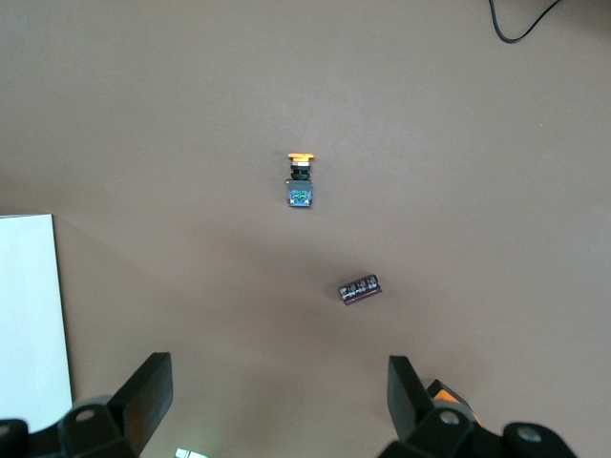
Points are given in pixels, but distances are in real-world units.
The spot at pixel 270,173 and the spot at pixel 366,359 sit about 34 centimeters from each other.
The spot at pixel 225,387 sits 63 centimeters from the camera.
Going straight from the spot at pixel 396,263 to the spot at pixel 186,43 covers 47 centimeters.
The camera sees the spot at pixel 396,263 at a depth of 58 centimeters.
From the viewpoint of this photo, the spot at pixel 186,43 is 56 centimeters away.
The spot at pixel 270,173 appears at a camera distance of 58 centimeters.
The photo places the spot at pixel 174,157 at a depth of 58 centimeters.
